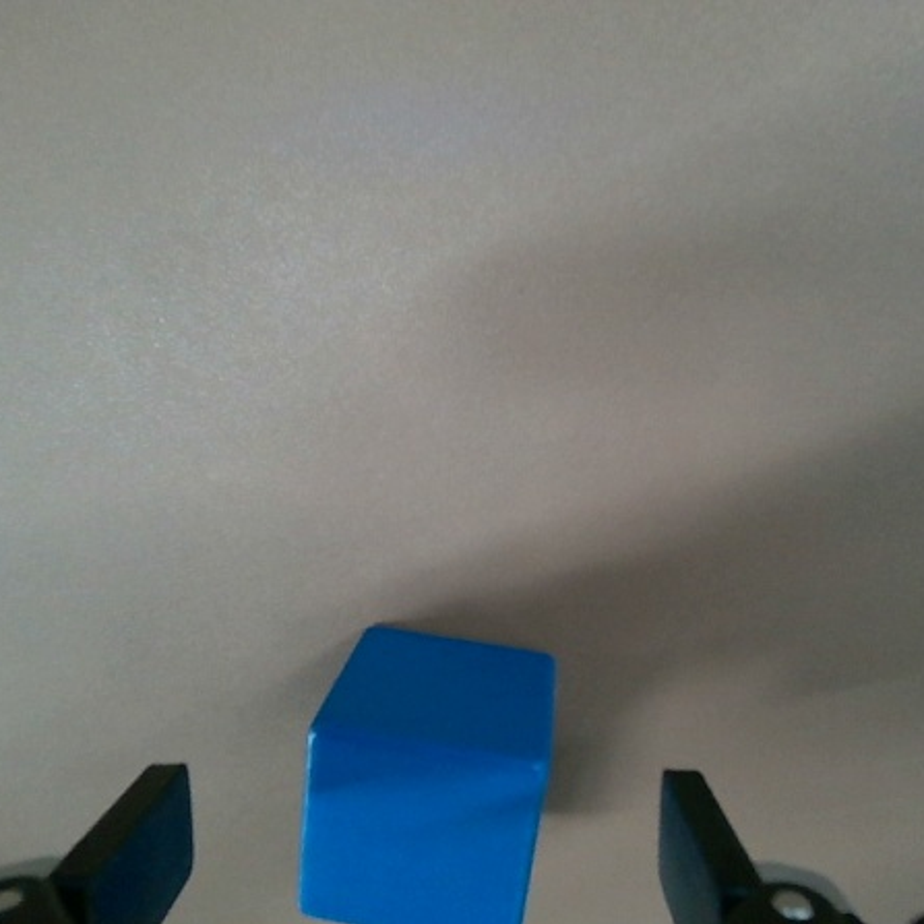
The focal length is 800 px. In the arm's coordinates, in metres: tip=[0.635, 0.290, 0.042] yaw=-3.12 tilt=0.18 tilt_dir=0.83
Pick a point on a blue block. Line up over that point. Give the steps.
Blue block: pixel (428, 784)
Going straight down, the gripper lands at: (434, 790)
Gap right in the picture ≈ -0.001 m
Gap up in the picture ≈ 0.004 m
Picture right, in the arm's axes = (cos(yaw), sin(yaw)) = (cos(-3.12), sin(-3.12)) = (-1.000, -0.022)
Picture up, in the arm's axes = (-sin(yaw), cos(yaw)) = (0.022, -1.000)
Move = gap right · picture right + gap up · picture up = -0.001 · (-1.000, -0.022) + 0.004 · (0.022, -1.000) = (0.001, -0.004) m
Target = tip + move = (0.635, 0.290) + (0.001, -0.004) = (0.636, 0.286) m
Distance to move = √(0.001² + (-0.004)²) = 0.004 m
Lined up before moving (within 0.02 m)? 0.004 < 0.02, so yes
